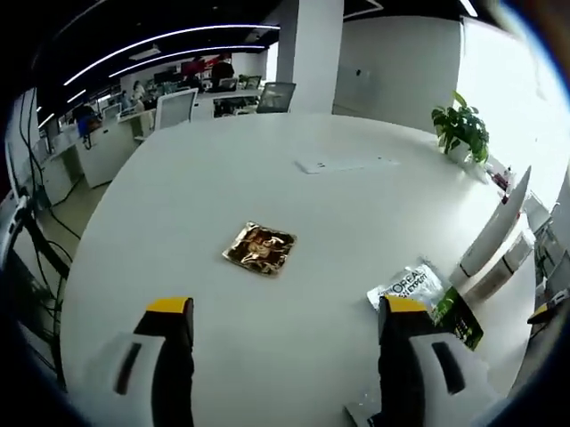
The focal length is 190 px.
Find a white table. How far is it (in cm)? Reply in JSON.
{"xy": [355, 205], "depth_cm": 27.5}
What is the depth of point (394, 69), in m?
1.823
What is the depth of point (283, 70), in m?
2.191
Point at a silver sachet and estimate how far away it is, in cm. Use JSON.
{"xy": [408, 286], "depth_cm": 16.3}
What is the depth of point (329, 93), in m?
2.370
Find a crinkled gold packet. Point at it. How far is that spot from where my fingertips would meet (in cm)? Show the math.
Where the fingertips would meet: at (284, 285), depth: about 12.4 cm
Crinkled gold packet: at (259, 248), depth: about 20.2 cm
Forward = object depth - fingertip depth = 20.2 - 12.4 = 7.8 cm
Right of the fingertips: about -2.9 cm
Down from the fingertips: about -1.2 cm
Distance = sqrt(forward^2 + right^2 + down^2) = sqrt(7.8^2 + (-2.9)^2 + (-1.2)^2) = 8.4 cm
